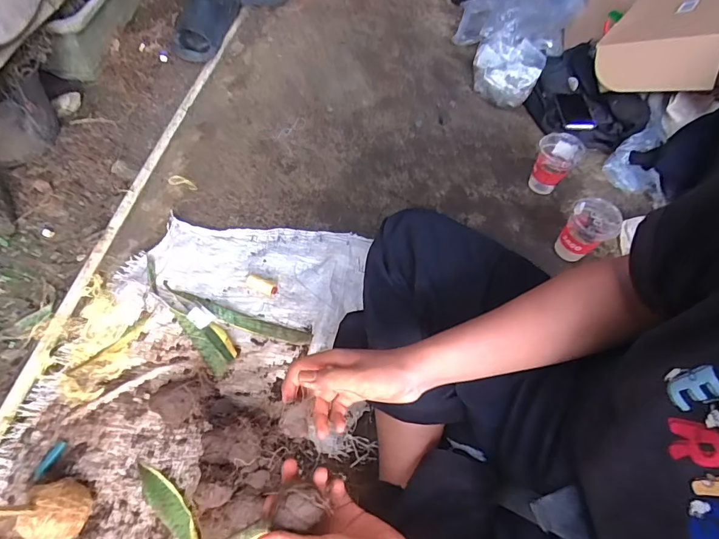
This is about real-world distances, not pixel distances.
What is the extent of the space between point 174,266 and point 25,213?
31.4 cm

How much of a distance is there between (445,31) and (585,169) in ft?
2.304

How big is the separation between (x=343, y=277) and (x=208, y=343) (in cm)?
26.2

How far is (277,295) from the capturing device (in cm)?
77.2

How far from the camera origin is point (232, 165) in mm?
946

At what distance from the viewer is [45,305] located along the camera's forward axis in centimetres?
73.1

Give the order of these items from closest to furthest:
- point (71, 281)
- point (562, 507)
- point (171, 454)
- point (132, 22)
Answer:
point (562, 507) → point (171, 454) → point (71, 281) → point (132, 22)

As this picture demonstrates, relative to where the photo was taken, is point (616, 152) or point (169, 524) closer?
point (169, 524)

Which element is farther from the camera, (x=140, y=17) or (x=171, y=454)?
(x=140, y=17)

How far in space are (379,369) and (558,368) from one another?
0.190 m

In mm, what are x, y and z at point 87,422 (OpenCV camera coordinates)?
(-410, 231, 639)

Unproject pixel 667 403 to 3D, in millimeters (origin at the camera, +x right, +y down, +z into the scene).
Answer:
(209, 91, 288)

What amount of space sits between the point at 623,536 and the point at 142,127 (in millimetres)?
1099

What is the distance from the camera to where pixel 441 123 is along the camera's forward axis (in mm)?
1075

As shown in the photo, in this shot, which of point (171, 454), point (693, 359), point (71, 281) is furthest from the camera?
point (71, 281)

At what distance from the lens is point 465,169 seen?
997mm

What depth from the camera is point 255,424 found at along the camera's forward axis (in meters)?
0.572

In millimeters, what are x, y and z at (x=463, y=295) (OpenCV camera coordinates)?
(131, 33, 537)

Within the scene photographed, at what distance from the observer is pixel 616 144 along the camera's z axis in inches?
40.96

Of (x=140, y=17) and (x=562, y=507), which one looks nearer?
(x=562, y=507)

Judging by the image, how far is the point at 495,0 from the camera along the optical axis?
1.313m

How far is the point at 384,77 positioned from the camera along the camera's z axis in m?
1.171

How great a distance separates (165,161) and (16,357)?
477 mm
